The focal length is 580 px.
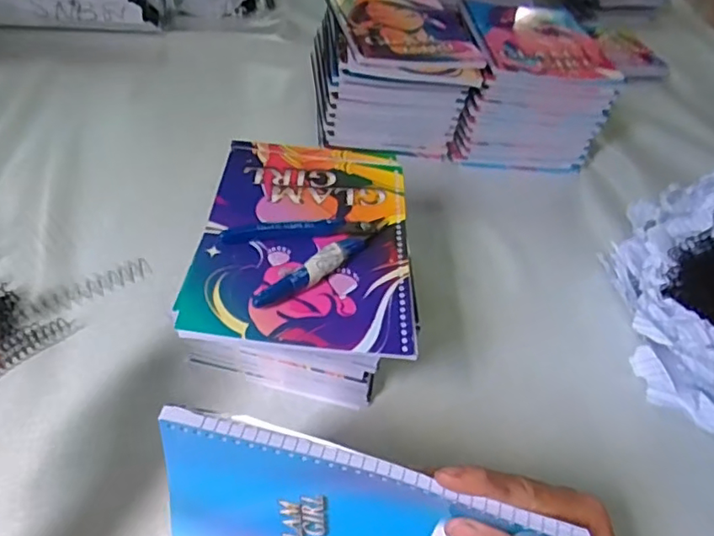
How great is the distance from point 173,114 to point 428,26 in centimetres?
33.5

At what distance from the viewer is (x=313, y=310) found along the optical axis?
0.367m

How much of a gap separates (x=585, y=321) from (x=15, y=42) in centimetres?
79.6

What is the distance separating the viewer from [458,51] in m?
0.657

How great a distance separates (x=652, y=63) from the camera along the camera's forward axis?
0.945 m

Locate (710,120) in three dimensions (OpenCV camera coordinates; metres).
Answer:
(0.509, -0.214, 0.871)

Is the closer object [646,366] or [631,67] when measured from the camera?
[646,366]

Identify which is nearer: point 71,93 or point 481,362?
point 481,362

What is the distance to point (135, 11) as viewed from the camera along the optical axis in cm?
75.6

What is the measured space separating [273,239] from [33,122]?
1.478 feet

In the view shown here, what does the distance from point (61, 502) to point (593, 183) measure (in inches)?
25.56

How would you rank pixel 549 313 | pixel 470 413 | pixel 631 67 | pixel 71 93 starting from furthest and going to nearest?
pixel 631 67, pixel 71 93, pixel 549 313, pixel 470 413

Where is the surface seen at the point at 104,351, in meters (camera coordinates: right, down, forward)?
(-0.201, 0.067, 0.447)

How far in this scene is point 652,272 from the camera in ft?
1.743

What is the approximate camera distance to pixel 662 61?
969 millimetres

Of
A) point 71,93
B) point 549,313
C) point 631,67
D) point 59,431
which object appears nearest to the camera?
point 59,431

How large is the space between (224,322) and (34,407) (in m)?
0.175

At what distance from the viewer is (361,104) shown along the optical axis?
665 millimetres

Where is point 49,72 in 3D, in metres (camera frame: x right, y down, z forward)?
(-0.410, -0.260, 0.740)

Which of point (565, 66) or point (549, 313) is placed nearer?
point (549, 313)

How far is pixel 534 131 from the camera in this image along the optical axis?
68.5 cm

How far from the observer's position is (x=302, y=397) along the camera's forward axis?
448 mm

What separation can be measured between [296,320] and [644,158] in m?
0.594
